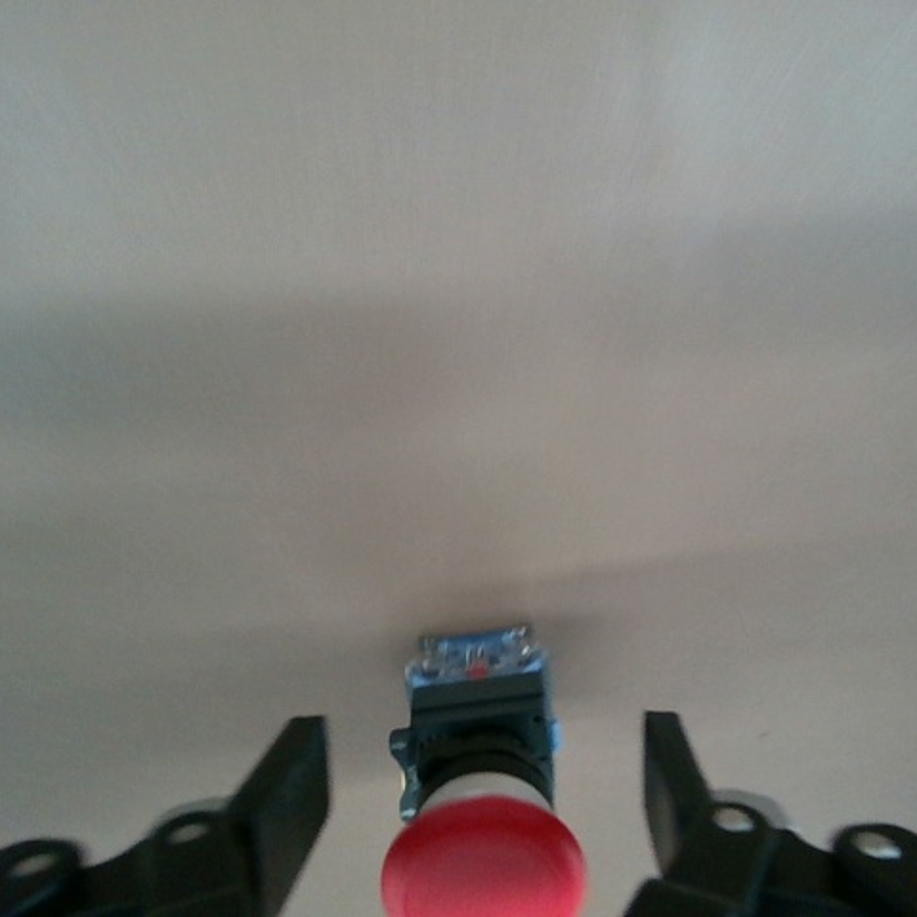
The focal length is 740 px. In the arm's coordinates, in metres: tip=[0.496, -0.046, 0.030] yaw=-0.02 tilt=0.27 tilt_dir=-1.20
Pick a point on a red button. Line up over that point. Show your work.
Red button: at (484, 868)
Where the gripper would land: (486, 746)
Offset right in the image ≈ -0.002 m
Offset up in the image ≈ -0.007 m
Image right, in the arm's axes = (cos(yaw), sin(yaw)) = (cos(-0.02), sin(-0.02)) = (1.000, -0.020)
Image up, in the arm's axes = (-sin(yaw), cos(yaw)) = (0.020, 1.000)
Move = offset right × image right + offset up × image up = -0.002 × (1.000, -0.020) + (-0.007) × (0.020, 1.000) = (-0.002, -0.007) m
New position = tip + move = (0.496, -0.046) + (-0.002, -0.007) = (0.494, -0.053) m
Length of the move = √((-0.002)² + (-0.007)²) = 0.007 m
Lined up to begin with (within 0.02 m)? 0.007 < 0.02, so yes
